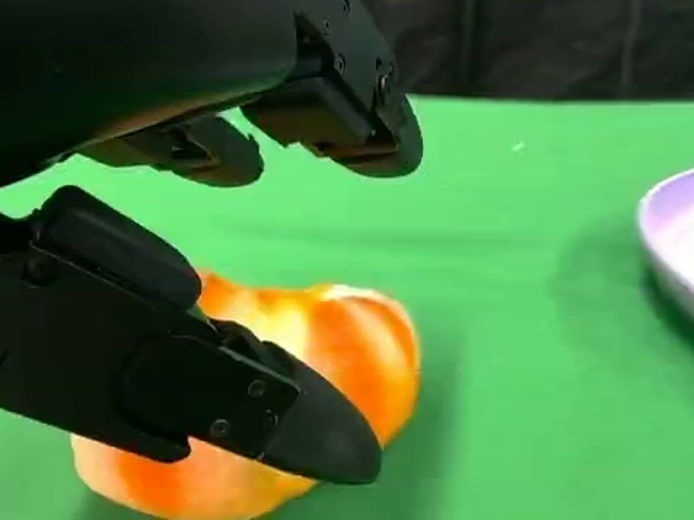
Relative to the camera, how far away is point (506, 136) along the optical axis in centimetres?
42.1

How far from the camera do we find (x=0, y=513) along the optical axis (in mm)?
153

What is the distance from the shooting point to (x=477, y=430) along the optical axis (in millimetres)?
176

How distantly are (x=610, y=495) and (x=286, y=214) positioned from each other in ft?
0.70

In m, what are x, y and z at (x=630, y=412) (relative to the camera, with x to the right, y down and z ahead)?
(0.085, 0.046, 0.180)

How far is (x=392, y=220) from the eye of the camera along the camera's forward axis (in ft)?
1.00

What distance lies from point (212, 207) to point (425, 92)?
665mm

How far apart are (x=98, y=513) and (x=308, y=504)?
57 mm

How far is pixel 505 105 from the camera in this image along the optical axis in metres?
0.49

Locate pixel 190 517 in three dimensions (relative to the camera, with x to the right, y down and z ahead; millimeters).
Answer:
(-37, 62, 137)

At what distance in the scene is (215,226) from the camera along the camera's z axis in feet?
1.02

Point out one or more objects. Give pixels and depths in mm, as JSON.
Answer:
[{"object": "bread", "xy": [369, 356], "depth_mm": 152}]

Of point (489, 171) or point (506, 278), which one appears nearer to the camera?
point (506, 278)

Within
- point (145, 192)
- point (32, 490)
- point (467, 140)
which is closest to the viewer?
point (32, 490)

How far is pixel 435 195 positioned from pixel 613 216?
0.302 ft

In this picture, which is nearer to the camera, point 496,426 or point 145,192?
point 496,426

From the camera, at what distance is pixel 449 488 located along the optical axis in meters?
0.16

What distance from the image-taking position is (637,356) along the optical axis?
20.3 cm
